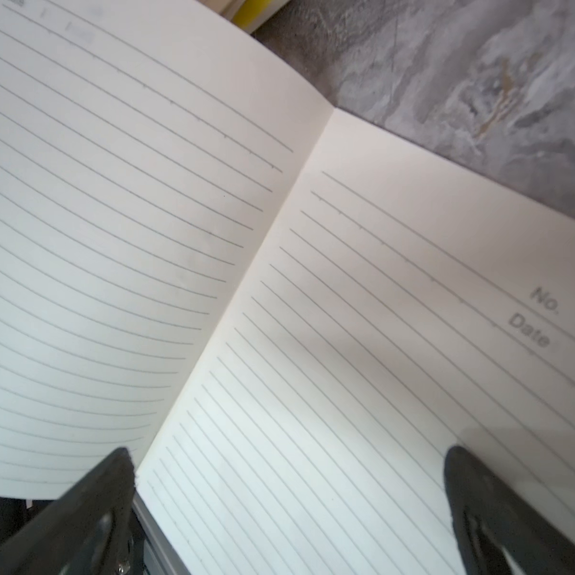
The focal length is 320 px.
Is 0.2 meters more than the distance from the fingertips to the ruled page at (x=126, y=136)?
Yes.
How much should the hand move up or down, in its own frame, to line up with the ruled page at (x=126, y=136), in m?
up 0.080
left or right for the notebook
left
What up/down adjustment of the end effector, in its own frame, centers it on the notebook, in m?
up 0.032
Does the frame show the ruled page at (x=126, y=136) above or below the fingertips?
Above.
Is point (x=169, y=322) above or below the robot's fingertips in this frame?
Above.
